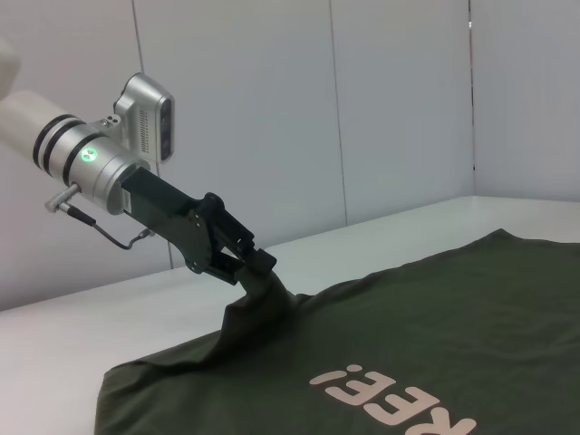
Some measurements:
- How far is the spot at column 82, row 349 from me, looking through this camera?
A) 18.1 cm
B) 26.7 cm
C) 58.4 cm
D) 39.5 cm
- C) 58.4 cm
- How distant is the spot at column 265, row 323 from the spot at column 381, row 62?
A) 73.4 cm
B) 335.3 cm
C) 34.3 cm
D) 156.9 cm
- A) 73.4 cm
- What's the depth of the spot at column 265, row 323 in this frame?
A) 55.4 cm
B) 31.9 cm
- A) 55.4 cm
